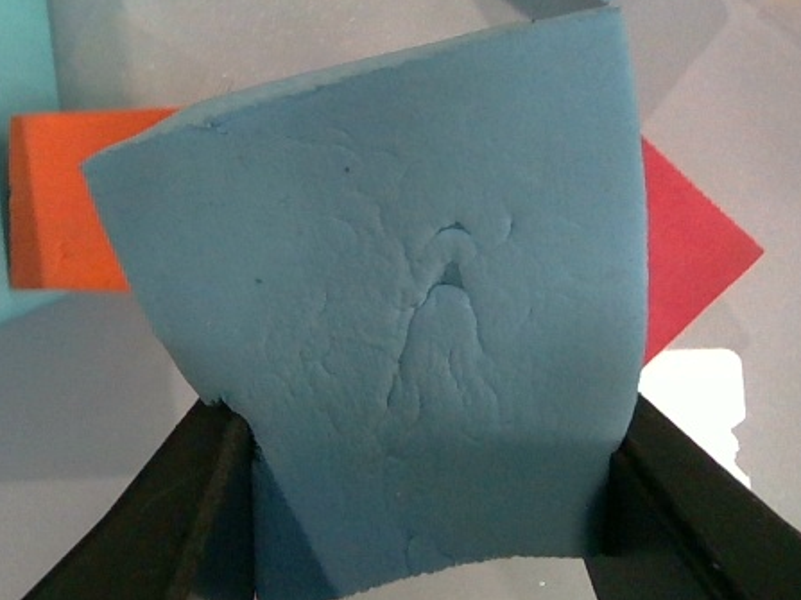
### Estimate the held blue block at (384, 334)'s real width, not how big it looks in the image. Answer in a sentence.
The held blue block at (384, 334) has a width of 5.5 centimeters.

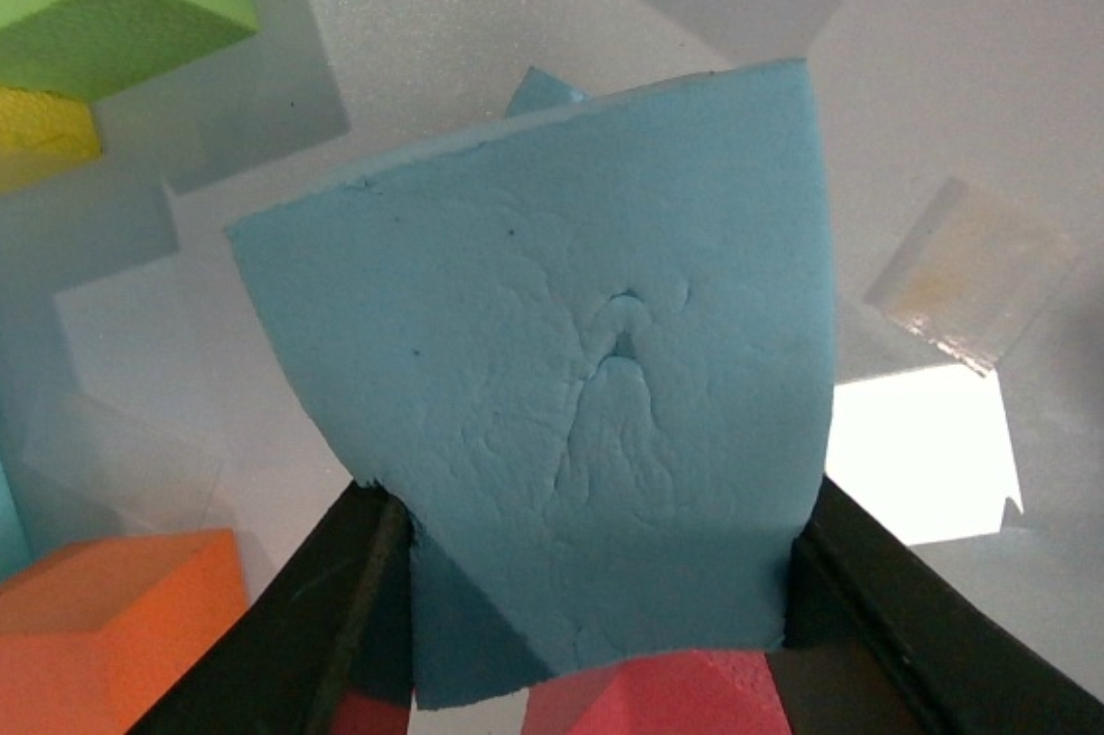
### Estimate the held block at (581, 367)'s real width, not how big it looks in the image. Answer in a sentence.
The held block at (581, 367) has a width of 5.5 centimeters.

